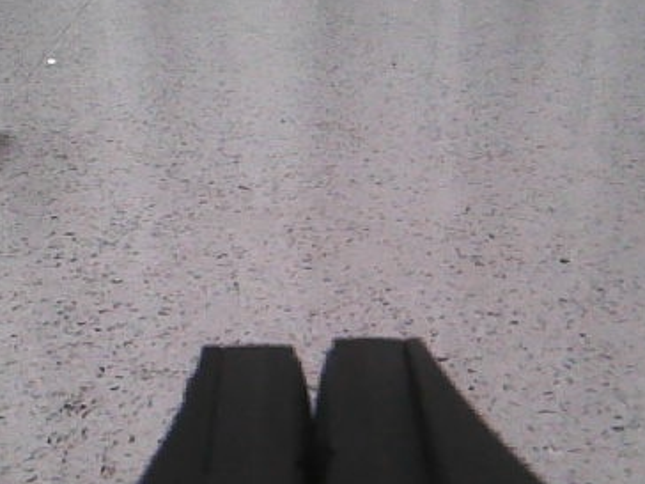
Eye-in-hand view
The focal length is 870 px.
Query: Distance, the surface at (151, 80) to the surface at (73, 367) in centimeters?
Result: 24.0 cm.
Query: Distance, the surface at (466, 68) to the surface at (553, 259) in centimeters?
Result: 19.9 cm.
Query: Distance, the surface at (397, 135) to the surface at (477, 371) in centimeters?
Result: 16.8 cm.
